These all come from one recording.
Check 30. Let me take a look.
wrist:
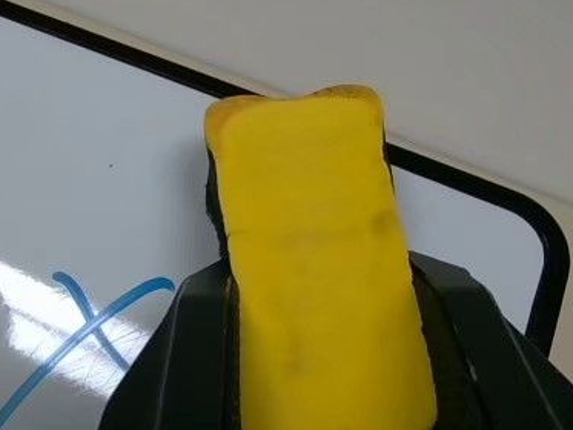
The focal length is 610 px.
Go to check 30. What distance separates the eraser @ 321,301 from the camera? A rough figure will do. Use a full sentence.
The distance from the camera to the eraser @ 321,301 is 9 cm.
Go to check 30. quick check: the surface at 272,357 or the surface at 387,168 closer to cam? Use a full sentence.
Of the surface at 272,357 and the surface at 387,168, the camera is closer to the surface at 272,357.
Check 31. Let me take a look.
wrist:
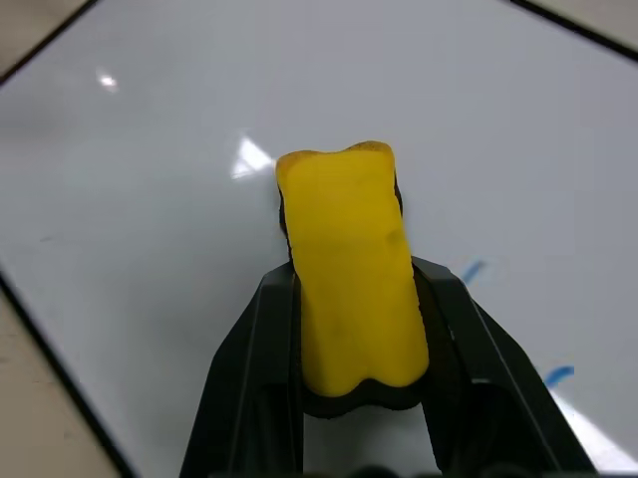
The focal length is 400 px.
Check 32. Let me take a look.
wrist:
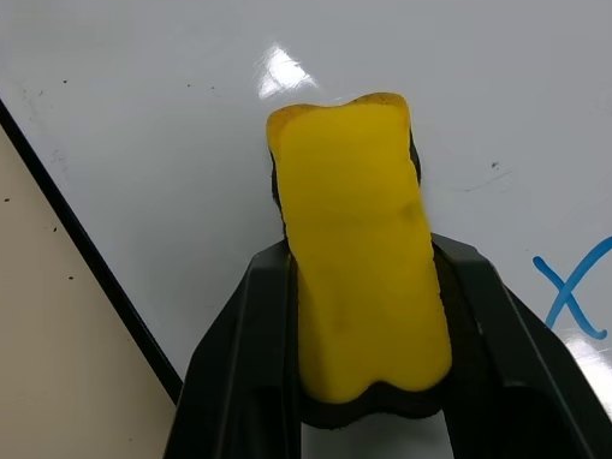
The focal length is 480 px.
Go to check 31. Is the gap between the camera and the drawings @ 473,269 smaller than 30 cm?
yes
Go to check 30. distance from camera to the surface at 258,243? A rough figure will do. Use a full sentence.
The range from the camera to the surface at 258,243 is 9 cm.
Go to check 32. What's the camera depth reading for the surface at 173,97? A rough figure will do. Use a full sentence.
The depth at the surface at 173,97 is 16 cm.
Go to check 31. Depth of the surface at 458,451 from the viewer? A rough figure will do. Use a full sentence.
The picture puts the surface at 458,451 at a depth of 7 cm.
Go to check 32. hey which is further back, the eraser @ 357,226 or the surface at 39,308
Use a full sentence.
Between the eraser @ 357,226 and the surface at 39,308, the one lying at greater depth is the surface at 39,308.
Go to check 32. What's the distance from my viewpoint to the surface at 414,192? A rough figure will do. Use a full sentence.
From the look of it, the surface at 414,192 is 9 cm from the camera.
